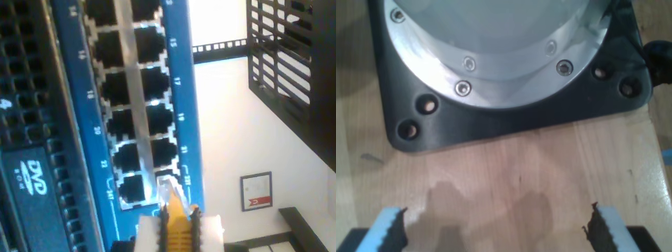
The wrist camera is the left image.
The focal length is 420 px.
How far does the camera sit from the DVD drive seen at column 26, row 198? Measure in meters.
I'd say 0.15m.
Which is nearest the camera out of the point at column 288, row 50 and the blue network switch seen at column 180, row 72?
The blue network switch seen at column 180, row 72 is closest.
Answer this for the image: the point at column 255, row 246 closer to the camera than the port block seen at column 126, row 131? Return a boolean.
false
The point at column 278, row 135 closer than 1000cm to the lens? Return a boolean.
true
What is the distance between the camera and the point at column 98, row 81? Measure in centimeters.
About 15cm from the camera.
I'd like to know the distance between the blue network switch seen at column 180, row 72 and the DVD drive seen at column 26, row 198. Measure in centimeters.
I'd say 7cm.
